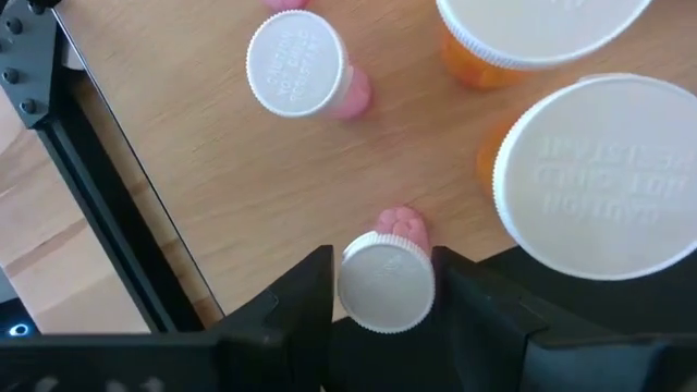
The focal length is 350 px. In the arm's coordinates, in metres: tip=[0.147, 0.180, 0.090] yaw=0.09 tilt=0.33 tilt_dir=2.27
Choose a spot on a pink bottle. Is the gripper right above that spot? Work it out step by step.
Pink bottle: at (384, 285)
Where the gripper would land: (384, 260)
Error right in the picture ≈ 0.002 m
Error up in the picture ≈ -0.003 m
Picture right, in the arm's axes = (cos(yaw), sin(yaw)) = (cos(0.09), sin(0.09)) = (0.996, 0.090)
Picture up, in the arm's axes = (-sin(yaw), cos(yaw)) = (-0.090, 0.996)
Move = error right × picture right + error up × picture up = 0.002 × (0.996, 0.090) + (-0.003) × (-0.090, 0.996) = (0.002, -0.003) m
Goal = tip + move = (0.147, 0.180) + (0.002, -0.003) = (0.149, 0.177) m
Length of the move = √(0.002² + (-0.003)²) = 0.004 m
Lined up (within 0.02 m)? 0.004 < 0.02, so yes
